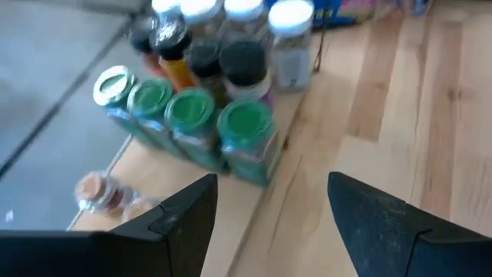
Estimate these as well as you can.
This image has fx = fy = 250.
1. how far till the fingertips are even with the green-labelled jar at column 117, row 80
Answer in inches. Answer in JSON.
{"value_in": 6.2}
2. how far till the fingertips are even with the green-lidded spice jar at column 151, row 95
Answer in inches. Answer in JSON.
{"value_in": 5.3}
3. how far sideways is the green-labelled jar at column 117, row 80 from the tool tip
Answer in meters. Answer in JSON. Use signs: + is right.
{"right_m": -0.141}
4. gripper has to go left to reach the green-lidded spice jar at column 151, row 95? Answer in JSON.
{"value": true}
